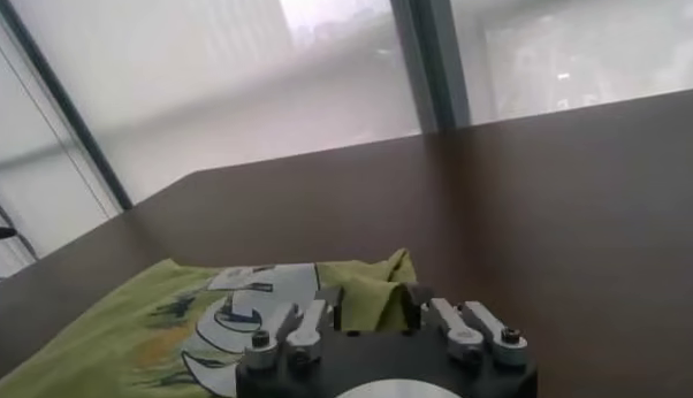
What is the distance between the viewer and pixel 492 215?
0.325 meters

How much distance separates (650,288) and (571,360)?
7.0 centimetres

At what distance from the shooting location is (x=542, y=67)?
0.642 m

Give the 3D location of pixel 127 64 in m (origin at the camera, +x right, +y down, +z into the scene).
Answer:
(-0.563, -0.344, 0.987)

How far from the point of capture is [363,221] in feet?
1.293

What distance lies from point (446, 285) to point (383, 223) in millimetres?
124

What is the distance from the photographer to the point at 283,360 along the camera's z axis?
0.480ft

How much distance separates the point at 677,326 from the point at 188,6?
0.966 metres

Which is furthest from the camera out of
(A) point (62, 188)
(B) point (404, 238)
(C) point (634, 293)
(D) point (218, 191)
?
(A) point (62, 188)

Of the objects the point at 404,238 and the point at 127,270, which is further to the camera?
the point at 127,270

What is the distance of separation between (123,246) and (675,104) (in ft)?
2.452

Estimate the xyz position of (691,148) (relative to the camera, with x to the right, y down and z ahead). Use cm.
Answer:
(30.8, -4.5, 32.8)

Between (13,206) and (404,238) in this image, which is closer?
(404,238)

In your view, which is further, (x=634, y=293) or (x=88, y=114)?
(x=88, y=114)

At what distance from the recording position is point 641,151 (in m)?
0.352

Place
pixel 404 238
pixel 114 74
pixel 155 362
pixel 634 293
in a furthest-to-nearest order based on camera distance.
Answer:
pixel 114 74, pixel 404 238, pixel 155 362, pixel 634 293

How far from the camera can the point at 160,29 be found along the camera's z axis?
0.897m

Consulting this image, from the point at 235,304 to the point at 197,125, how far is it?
0.788 metres

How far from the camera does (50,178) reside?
1.370 m

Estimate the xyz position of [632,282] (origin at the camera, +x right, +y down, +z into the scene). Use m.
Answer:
(0.163, 0.048, 0.209)

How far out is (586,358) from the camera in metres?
0.175

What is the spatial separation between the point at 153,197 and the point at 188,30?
386 mm

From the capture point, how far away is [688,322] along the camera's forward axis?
0.576 ft
